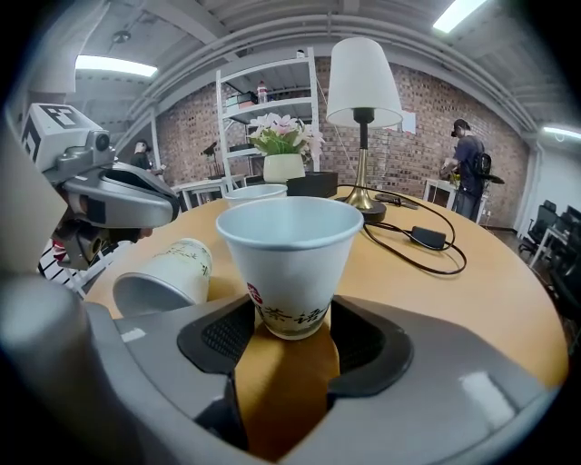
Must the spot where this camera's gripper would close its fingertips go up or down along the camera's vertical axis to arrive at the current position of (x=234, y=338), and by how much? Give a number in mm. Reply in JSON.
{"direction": "down", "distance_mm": 23}

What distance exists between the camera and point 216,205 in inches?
17.83

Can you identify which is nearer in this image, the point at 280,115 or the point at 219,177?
the point at 280,115

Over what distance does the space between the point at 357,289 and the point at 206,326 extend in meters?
0.133

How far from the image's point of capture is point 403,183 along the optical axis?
157.5 cm

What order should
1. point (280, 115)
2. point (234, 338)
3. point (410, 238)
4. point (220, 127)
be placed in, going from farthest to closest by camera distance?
point (280, 115)
point (220, 127)
point (410, 238)
point (234, 338)

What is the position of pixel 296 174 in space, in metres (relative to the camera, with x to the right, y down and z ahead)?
(0.011, -0.149, 0.359)

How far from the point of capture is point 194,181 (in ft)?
7.084

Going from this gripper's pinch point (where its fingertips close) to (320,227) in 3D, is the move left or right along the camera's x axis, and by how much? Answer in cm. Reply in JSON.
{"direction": "right", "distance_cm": 2.9}

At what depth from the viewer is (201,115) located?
1.605 meters

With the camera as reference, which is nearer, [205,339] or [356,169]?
[205,339]

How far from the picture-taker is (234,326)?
0.256 feet

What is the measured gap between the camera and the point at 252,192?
0.613ft

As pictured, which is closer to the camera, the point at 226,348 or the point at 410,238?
the point at 226,348

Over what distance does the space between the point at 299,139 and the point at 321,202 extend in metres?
0.300

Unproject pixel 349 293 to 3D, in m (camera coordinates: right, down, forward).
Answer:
(0.056, 0.064, 0.123)

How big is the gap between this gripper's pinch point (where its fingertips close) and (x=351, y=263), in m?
0.098

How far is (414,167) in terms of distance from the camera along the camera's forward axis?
56.65 inches

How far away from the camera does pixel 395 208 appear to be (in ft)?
1.114

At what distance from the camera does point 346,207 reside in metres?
0.094

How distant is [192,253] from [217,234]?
0.152 metres

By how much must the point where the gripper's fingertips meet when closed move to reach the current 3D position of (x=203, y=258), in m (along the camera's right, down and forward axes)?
(-0.079, -0.025, 0.012)

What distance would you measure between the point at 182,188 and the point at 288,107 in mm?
1762

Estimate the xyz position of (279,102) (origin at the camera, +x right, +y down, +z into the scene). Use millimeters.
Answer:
(-118, -1128, 954)

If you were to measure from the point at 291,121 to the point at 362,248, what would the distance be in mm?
382

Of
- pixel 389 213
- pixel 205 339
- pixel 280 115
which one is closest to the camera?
pixel 205 339

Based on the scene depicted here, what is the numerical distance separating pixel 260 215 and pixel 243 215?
0.014 meters
